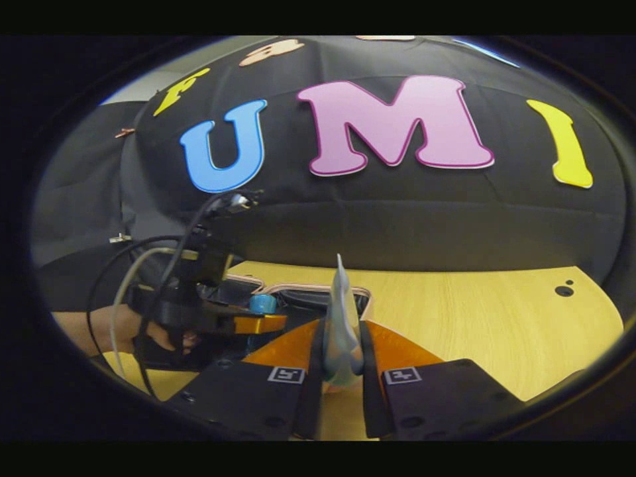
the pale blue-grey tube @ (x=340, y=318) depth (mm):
102
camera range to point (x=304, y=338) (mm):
106
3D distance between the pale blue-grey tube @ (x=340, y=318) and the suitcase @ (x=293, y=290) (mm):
314
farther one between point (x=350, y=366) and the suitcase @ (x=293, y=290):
suitcase @ (x=293, y=290)
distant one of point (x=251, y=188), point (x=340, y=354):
point (x=251, y=188)
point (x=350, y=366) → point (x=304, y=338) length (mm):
38
